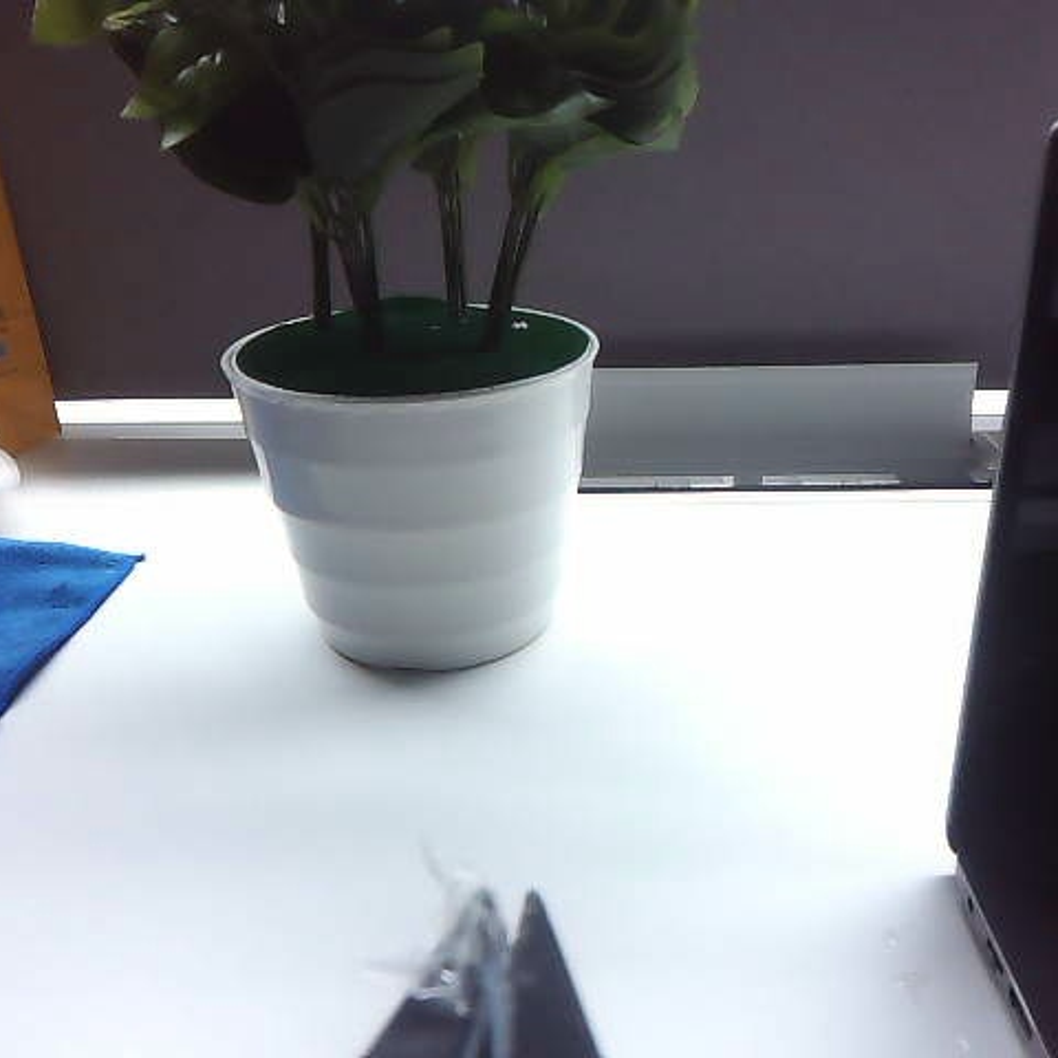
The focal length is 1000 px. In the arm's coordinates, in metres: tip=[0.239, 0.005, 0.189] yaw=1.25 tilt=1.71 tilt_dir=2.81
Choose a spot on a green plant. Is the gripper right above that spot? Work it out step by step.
Green plant: pixel (417, 519)
Spot straight below the gripper: below the image
Error right in the image: about -0.066 m
Error up in the image: about 0.292 m
Image right, in the arm's axes = (cos(yaw), sin(yaw)) = (cos(1.25), sin(1.25)) = (0.315, 0.949)
Image up, in the arm's axes = (-sin(yaw), cos(yaw)) = (-0.949, 0.315)
Move = error right * image right + error up * image up = -0.066 * (0.315, 0.949) + 0.292 * (-0.949, 0.315) = (-0.298, 0.029) m
Target = tip + move = (0.239, 0.005) + (-0.298, 0.029) = (-0.059, 0.034) m
Distance to move = sqrt((-0.298)^2 + 0.029^2) = 0.299 m
Lined up (within 0.02 m)? 0.299 >= 0.02, so no
